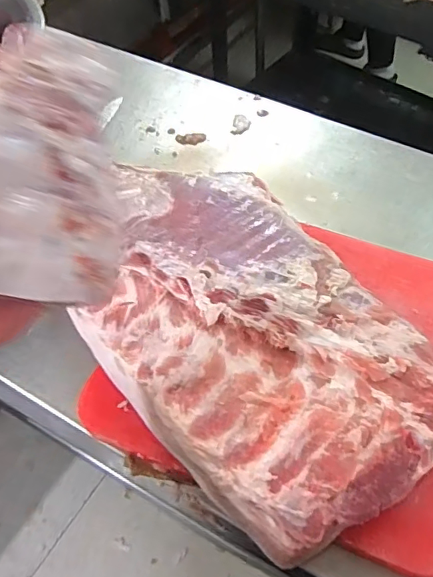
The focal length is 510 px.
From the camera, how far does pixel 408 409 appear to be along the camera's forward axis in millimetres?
450

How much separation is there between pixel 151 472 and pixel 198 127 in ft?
1.784

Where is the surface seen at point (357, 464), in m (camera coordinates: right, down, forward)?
(0.120, 0.150, 0.423)

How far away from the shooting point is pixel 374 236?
669 mm

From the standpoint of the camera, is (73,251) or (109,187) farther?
(109,187)

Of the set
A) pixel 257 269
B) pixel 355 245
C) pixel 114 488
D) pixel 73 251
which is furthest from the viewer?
pixel 114 488

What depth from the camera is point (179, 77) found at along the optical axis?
924 mm

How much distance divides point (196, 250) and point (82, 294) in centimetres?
20.1

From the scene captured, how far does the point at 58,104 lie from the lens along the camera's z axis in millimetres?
409

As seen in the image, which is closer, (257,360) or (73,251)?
(73,251)

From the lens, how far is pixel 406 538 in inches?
16.88

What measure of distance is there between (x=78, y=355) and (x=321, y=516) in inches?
13.04

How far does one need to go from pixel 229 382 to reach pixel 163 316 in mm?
107

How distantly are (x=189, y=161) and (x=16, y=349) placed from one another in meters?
0.369

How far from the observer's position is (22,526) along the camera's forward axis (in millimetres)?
1372

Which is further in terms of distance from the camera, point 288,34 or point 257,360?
point 288,34

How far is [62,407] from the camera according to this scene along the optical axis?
0.575 meters

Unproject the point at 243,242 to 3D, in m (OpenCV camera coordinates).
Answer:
(0.032, -0.053, 0.584)

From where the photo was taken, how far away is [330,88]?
2128 millimetres

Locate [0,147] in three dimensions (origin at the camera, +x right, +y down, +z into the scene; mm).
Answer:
(-153, -101, 382)

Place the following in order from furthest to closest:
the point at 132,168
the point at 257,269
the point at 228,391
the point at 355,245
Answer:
the point at 132,168
the point at 355,245
the point at 257,269
the point at 228,391

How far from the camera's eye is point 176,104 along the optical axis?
87.4 cm
